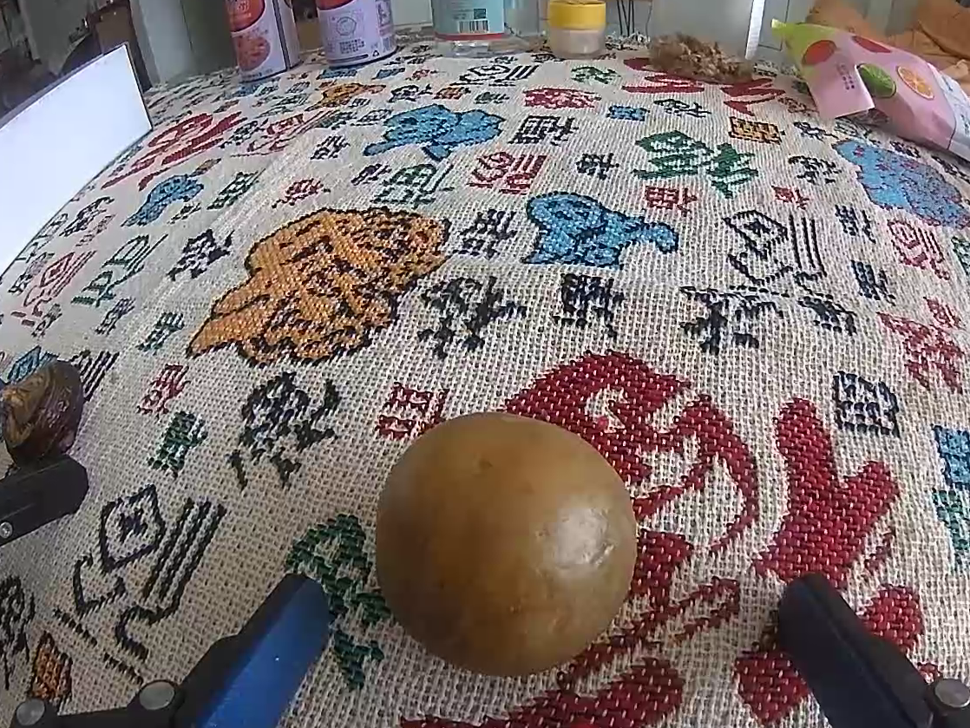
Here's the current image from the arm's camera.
[request] The pink snack bag seen at 900,89 is fixed in place; which horizontal direction should the smooth round tan fruit seen at 507,542 be shifted to reach it?
[reply] right
[request] Which way does the pink snack bag seen at 900,89 need to move relative to the camera to reach the smooth round tan fruit seen at 507,542, farther or closer?
[reply] closer
[request] Would a 2 cm gap between the fingers be too small for the smooth round tan fruit seen at 507,542? (Y/N)
[reply] Y
[request] with the pink snack bag seen at 900,89 as reference, is the smooth round tan fruit seen at 507,542 up or down in the image
[reply] down
